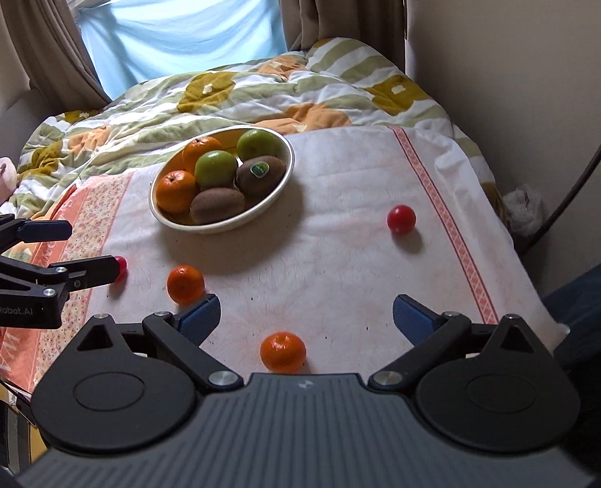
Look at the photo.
foreground pick, the cream bowl at (280, 189) vs the flowered quilt at (262, 86) ... the cream bowl
nearest to cam (the red tomato at (402, 220)|pixel (382, 324)) ... pixel (382, 324)
nearer the camera, the small mandarin at (186, 283) or pixel (174, 18) ... the small mandarin at (186, 283)
farther item, pixel (462, 342) vs pixel (393, 341) ... pixel (393, 341)
distance camera to pixel (269, 189) ... 32 cm
